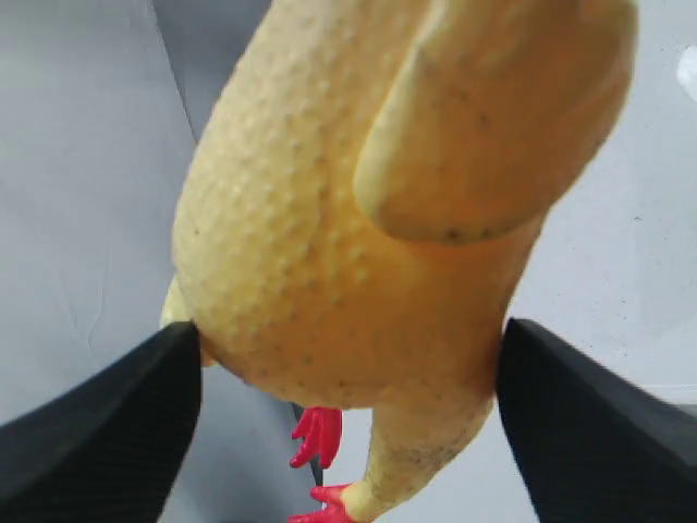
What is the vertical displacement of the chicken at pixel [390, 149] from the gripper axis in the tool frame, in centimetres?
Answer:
5.6 cm up
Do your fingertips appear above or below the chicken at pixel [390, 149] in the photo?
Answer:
below
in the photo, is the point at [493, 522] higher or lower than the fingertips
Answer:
lower
